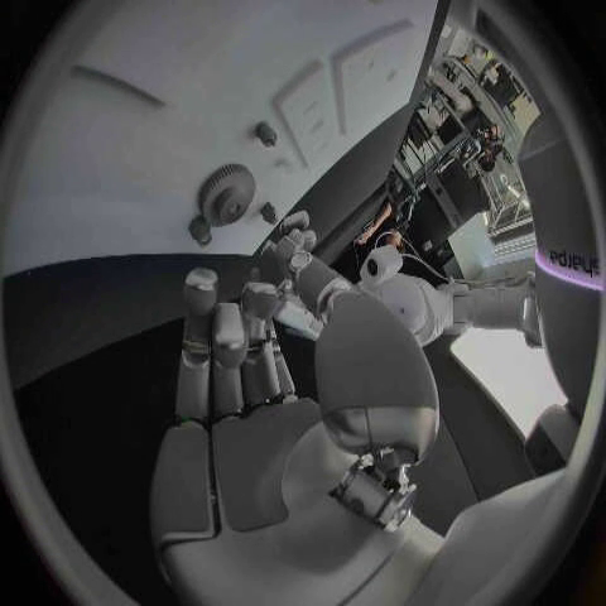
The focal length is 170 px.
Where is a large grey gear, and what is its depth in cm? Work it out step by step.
Position in the image: (227, 192)
Edges: (203, 217), (249, 172)
Apparent size = √((249 - 203)² + (217 - 172)²) = 64 px
True size ≈ 5.6 cm
Distance = focal length × true size / apparent size = 170 × 5.6 / 64 = 14.9 cm
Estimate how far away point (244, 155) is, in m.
0.131
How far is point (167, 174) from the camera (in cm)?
9.0
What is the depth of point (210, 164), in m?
0.113
